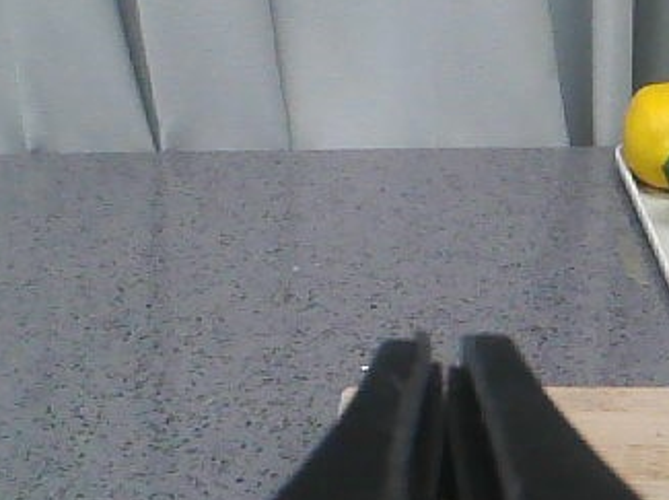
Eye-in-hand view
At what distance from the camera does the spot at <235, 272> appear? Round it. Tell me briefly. Relative to the camera, the spot at <235, 272> sits at a depth of 53 cm.
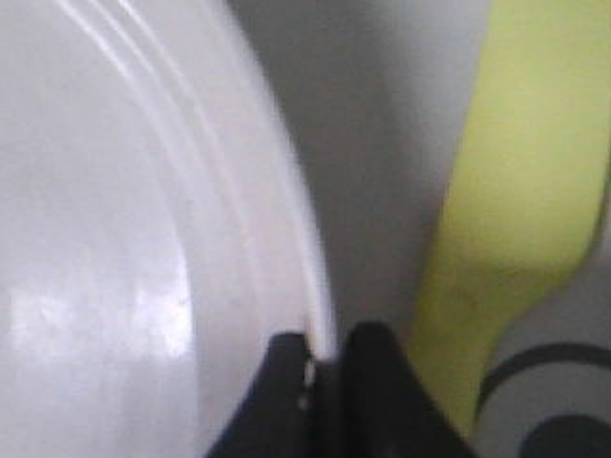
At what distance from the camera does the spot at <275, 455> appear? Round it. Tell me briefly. Relative to the camera, the spot at <275, 455> sits at a depth of 9 cm.
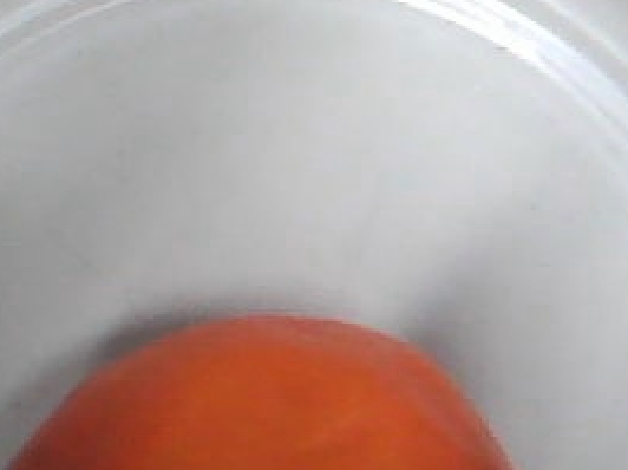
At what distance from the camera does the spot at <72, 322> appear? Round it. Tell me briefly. Relative to the camera, the spot at <72, 322> sits at a depth of 18 cm.
